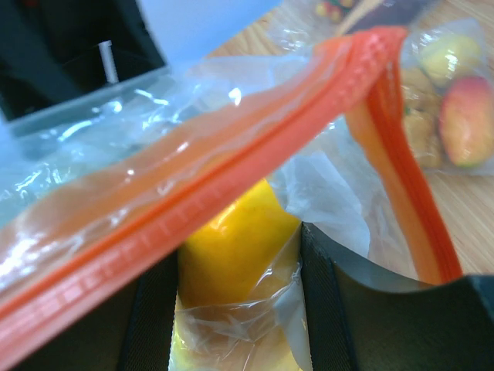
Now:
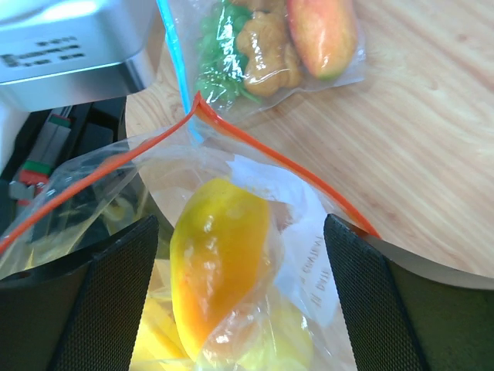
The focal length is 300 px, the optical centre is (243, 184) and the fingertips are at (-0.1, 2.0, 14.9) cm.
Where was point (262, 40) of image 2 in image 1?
[414, 130]
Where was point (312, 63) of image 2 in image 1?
[453, 154]
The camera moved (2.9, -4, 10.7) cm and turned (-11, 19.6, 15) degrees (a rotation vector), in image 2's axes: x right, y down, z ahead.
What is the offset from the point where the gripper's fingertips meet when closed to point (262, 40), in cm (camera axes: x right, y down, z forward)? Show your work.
Match in image 1: (414, 130)
Lens distortion: small, but the parallax is too slight for a reliable depth
Estimated depth ≈ 25.6 cm
Right of the camera = (x - centre x) * depth / focal length = (262 - 243) * 25.6 / 300 = 1.6 cm
Down from the camera = (y - centre y) * depth / focal length = (40 - 184) * 25.6 / 300 = -12.3 cm
From the fingertips = (right, down, depth) - fingertips = (1.6, -12.3, 25.6) - (-0.1, 2.0, 14.9) = (1.7, -14.3, 10.7) cm
Would closing now pinch that exact spot? no
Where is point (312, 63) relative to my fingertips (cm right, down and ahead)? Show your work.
Match in image 1: (453, 154)
Lens distortion: small
Corrected for the turn = (453, 154) rotated by (11, -19.6, -15) degrees = (313, 67)
Parallax in y = 67 - 63 = 4 px, too small to triangulate
Estimated depth ≈ 25.0 cm
Right of the camera = (x - centre x) * depth / focal length = (312 - 243) * 25.0 / 300 = 5.8 cm
Down from the camera = (y - centre y) * depth / focal length = (63 - 184) * 25.0 / 300 = -10.1 cm
From the fingertips = (right, down, depth) - fingertips = (5.8, -10.1, 25.0) - (-0.1, 2.0, 14.9) = (5.9, -12.1, 10.1) cm
Would closing now pinch that exact spot? no
